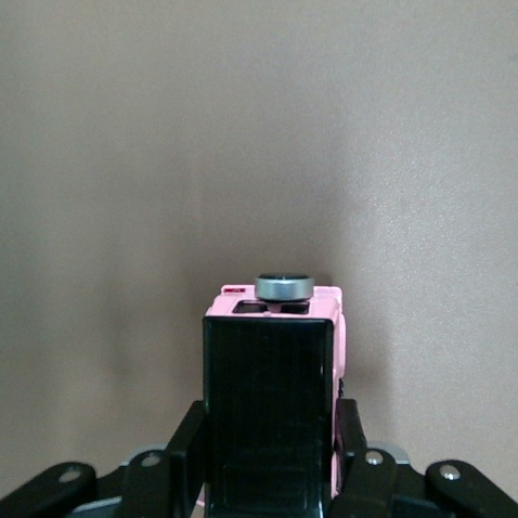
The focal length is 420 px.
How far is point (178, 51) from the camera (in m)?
0.178
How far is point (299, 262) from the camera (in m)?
0.180
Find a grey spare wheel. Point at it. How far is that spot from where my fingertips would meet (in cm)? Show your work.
Where the fingertips would meet: at (272, 421), depth ≈ 16.4 cm
Grey spare wheel: at (286, 286), depth ≈ 13.6 cm
Forward = object depth - fingertip depth = 13.6 - 16.4 = -2.8 cm
Right of the fingertips ≈ 0.6 cm
Down from the fingertips ≈ -5.5 cm
Total distance = √(forward² + right² + down²) = √((-2.8)² + 0.6² + (-5.5)²) = 6.2 cm
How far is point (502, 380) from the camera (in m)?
0.178
